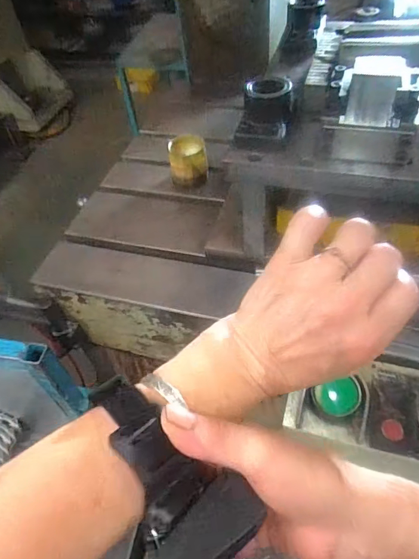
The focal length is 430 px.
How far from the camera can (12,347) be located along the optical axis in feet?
2.64

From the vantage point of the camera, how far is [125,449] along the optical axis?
0.703ft

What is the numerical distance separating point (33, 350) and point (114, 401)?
61.6cm

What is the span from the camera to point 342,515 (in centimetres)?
21.5

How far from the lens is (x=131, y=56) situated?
7.221ft

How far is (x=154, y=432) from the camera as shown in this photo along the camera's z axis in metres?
0.22

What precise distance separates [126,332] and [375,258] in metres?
0.69

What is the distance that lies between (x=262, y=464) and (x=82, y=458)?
0.09 m

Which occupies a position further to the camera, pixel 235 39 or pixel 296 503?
pixel 235 39

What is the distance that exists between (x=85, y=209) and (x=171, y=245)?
251mm

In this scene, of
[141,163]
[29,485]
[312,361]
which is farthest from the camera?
[141,163]

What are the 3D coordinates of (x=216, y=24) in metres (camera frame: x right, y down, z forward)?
(0.021, -0.715, 1.204)

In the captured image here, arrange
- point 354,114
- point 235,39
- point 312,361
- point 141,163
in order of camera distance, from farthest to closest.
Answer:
point 235,39 → point 141,163 → point 354,114 → point 312,361

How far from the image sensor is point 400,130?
0.58m

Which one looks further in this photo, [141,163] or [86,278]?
[141,163]

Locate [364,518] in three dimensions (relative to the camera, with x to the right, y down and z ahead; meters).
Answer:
(0.078, 0.120, 0.217)

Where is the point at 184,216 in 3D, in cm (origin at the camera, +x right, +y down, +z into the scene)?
(-5.4, -13.8, 93.9)

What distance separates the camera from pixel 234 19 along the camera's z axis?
117.4cm

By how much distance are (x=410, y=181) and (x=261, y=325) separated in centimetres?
43.9

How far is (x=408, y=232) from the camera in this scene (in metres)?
0.74

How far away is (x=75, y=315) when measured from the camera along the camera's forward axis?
0.89 metres

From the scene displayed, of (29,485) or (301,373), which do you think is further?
(301,373)

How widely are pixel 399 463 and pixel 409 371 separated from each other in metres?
0.14
